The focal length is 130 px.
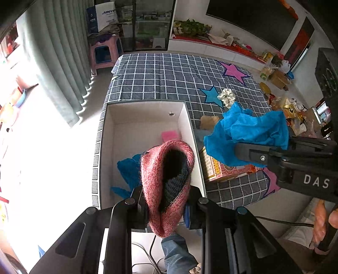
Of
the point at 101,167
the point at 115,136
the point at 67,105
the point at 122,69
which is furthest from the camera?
the point at 67,105

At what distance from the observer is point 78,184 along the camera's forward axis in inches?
30.74

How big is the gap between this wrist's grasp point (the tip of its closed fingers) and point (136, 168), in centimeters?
18.3

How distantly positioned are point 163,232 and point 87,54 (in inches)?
61.15

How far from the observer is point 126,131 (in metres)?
0.368

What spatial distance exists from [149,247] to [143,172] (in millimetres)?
892

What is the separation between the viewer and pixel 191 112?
435 mm

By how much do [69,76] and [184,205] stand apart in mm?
1143

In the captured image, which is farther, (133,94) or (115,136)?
(133,94)

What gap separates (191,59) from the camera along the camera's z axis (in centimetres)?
58.0

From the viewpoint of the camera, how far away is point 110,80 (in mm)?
1207

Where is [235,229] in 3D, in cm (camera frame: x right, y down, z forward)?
(4.1, 5.0, 5.6)

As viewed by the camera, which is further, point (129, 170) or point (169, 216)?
point (129, 170)

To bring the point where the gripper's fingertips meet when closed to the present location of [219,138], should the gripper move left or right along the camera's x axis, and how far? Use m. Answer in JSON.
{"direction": "right", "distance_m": 0.055}

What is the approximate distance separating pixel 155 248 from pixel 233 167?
0.819 metres

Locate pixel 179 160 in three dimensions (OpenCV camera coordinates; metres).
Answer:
(0.009, 0.010, 0.082)

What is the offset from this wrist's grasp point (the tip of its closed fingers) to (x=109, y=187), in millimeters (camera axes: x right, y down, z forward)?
(-127, 62, 131)

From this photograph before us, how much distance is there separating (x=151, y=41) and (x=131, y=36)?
0.928 ft

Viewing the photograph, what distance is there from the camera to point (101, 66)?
1145mm

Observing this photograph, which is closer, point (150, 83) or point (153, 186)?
point (153, 186)

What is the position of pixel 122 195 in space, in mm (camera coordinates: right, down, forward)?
(-99, 117, 267)

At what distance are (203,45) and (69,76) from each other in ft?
5.633

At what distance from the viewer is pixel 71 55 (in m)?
0.633

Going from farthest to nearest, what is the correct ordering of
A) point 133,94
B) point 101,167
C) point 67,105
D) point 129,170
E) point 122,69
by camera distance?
point 67,105, point 122,69, point 133,94, point 129,170, point 101,167

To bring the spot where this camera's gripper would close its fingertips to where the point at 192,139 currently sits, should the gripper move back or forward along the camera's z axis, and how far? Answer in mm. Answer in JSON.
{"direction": "forward", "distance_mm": 157}

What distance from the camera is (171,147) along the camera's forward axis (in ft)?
0.263

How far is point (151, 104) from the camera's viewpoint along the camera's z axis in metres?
0.326
